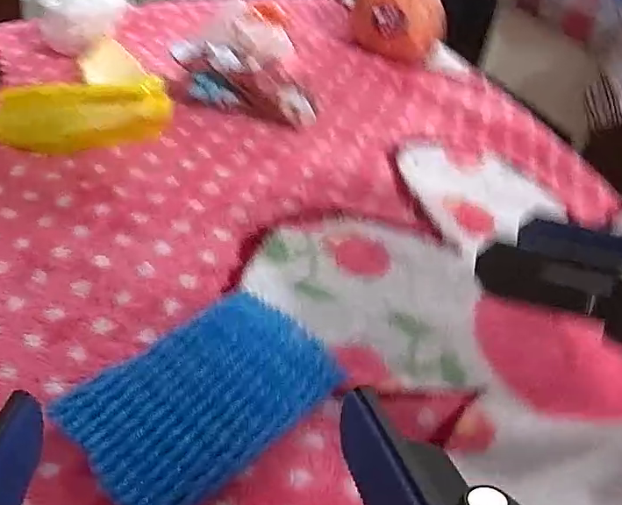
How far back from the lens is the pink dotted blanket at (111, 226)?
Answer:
236 mm
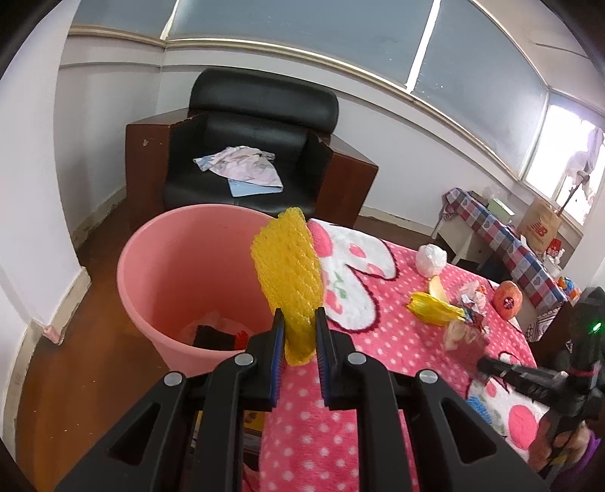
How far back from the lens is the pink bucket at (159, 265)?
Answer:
260 mm
